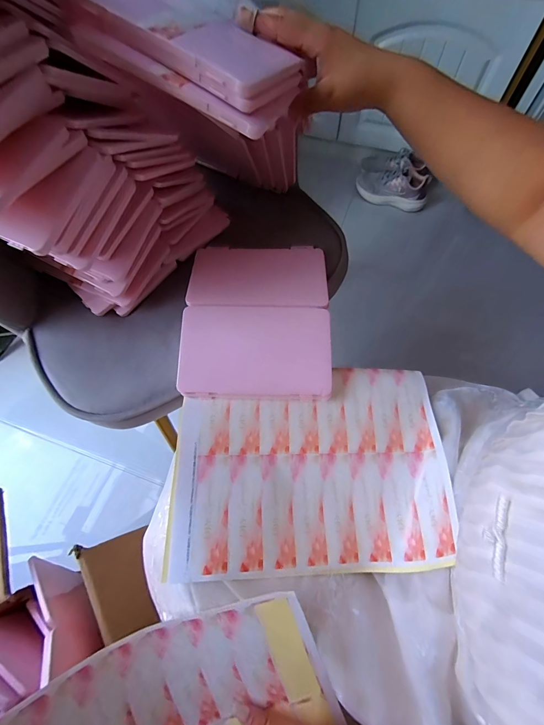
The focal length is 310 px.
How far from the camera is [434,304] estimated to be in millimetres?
1338

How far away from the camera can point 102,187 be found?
0.296 meters

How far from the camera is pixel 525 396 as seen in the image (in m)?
0.446

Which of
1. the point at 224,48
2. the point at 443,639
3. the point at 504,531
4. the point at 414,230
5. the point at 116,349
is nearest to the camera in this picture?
the point at 504,531

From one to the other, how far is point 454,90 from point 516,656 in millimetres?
442

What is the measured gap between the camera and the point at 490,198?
31.9 centimetres

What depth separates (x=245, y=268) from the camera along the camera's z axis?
41.9 cm

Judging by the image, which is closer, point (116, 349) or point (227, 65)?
point (227, 65)

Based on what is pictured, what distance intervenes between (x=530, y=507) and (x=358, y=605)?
0.196m

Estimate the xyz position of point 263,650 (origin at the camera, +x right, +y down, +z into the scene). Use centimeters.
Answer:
(-0.8, 26.3, 28.6)

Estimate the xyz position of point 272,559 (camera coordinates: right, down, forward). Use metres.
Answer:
(0.001, 0.191, 0.304)

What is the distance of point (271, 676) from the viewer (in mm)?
291

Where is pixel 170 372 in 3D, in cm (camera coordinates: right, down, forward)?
(-12.4, 1.2, 38.3)

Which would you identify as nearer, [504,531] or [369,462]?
[504,531]

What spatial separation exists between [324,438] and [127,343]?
0.883 ft

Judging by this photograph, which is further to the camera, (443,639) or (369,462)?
(369,462)

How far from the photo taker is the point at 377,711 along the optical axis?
0.923 ft

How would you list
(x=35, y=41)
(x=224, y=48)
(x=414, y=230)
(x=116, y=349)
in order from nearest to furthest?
(x=35, y=41) < (x=224, y=48) < (x=116, y=349) < (x=414, y=230)

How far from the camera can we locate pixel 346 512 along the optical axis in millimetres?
342

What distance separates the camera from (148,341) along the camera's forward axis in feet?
1.297

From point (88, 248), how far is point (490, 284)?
1371mm

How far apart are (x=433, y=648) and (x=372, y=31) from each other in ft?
4.737

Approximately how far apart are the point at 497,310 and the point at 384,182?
67.1 cm
